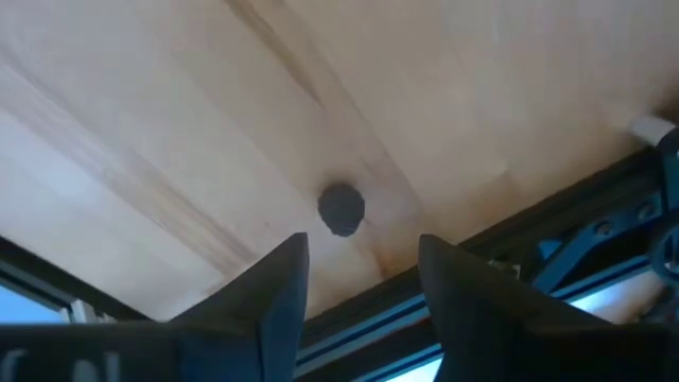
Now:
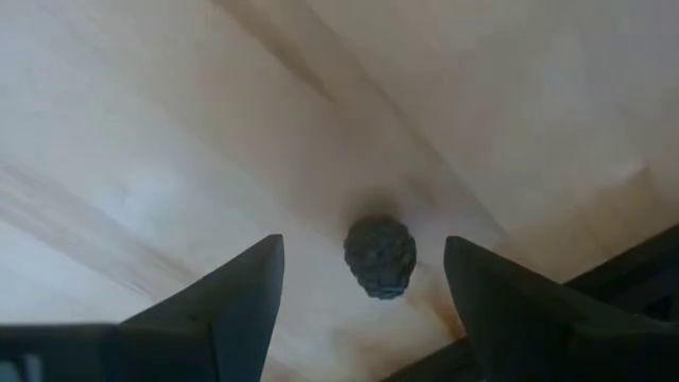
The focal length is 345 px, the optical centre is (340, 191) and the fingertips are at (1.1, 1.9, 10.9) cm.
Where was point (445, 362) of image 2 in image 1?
[375, 295]
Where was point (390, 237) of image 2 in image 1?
[349, 198]
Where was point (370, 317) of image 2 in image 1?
[329, 258]
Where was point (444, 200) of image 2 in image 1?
[386, 178]
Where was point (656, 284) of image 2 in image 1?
[511, 242]
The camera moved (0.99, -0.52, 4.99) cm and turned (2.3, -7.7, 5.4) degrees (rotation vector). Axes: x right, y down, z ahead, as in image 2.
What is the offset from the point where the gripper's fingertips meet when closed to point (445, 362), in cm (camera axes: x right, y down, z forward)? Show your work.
In image 1: (375, 295)
Lens distortion: small
With the camera's turn undone = (375, 295) rotated by (-2.3, 7.7, -5.4) degrees = (434, 307)
Parallax in y = 307 - 362 = -55 px
Pixels from centre = 307 - 191 = 116 px
Depth = (focal length * move down - pixels from centre * move ahead) / parallax = (345 * (-0.52) - 116 * 4.99) / (-55) = (-179.4 - 578.84) / (-55) = -758.24 / (-55) = 13.8 cm
Right of the camera = (x - centre x) * depth / focal length = (445 - 340) * 13.8 / 345 = 4.2 cm
Down from the camera = (y - centre y) * depth / focal length = (362 - 191) * 13.8 / 345 = 6.8 cm
From the fingertips = (right, down, depth) - fingertips = (4.2, 6.8, 13.8) - (1.1, 1.9, 10.9) = (3.1, 4.9, 2.9) cm
If I closed now, would that point be between the fingertips? no
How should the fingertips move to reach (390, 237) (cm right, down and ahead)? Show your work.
In image 1: (349, 198)
Lens distortion: small
With the camera's turn undone = (349, 198) rotated by (-2.3, 7.7, -5.4) degrees = (397, 209)
Parallax in y = 209 - 237 = -28 px
Pixels from centre = 209 - 191 = 18 px
Depth = (focal length * move down - pixels from centre * move ahead) / parallax = (345 * (-0.52) - 18 * 4.99) / (-28) = (-179.4 - 89.82) / (-28) = -269.22 / (-28) = 9.6 cm
Right of the camera = (x - centre x) * depth / focal length = (390 - 340) * 9.6 / 345 = 1.4 cm
Down from the camera = (y - centre y) * depth / focal length = (237 - 191) * 9.6 / 345 = 1.3 cm
From the fingertips = (right, down, depth) - fingertips = (1.4, 1.3, 9.6) - (1.1, 1.9, 10.9) = (0.3, -0.6, -1.3) cm
If I closed now, would that point be between the fingertips? yes
